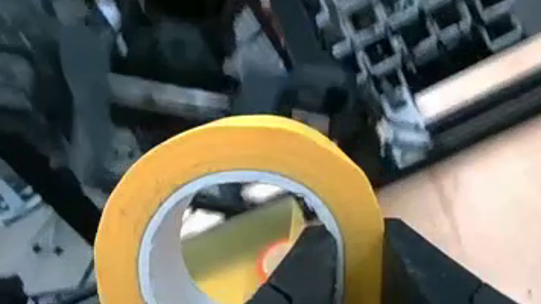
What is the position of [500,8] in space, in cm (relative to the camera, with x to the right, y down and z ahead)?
(105.6, -65.8, 218.6)

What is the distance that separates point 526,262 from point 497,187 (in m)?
0.11

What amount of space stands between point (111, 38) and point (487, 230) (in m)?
0.41

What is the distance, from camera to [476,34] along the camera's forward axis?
225.4 cm

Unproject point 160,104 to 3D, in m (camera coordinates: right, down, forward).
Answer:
(-0.053, -0.023, 0.246)

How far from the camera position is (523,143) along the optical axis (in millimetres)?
548

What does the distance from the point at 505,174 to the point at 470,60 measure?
6.475 ft

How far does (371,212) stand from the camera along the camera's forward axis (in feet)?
0.33

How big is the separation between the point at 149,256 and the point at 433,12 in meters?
2.37

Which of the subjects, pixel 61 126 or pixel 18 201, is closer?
pixel 61 126

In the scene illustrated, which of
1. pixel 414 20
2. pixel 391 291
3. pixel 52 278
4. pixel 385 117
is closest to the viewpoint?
pixel 391 291

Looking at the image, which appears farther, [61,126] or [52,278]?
[52,278]

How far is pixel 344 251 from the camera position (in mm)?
99

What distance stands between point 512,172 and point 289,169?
0.50 meters

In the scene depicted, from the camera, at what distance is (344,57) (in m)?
2.32

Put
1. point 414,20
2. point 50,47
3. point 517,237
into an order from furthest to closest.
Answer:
point 414,20 > point 517,237 > point 50,47

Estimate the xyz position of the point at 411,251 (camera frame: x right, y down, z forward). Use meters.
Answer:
(0.025, 0.018, 0.086)

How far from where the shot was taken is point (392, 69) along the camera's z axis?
2340mm

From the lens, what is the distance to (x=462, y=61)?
2316 mm

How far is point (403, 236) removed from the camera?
0.305 ft

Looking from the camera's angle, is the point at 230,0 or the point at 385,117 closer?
the point at 230,0

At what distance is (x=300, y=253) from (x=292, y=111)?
0.581ft

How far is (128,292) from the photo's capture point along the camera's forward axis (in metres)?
0.10
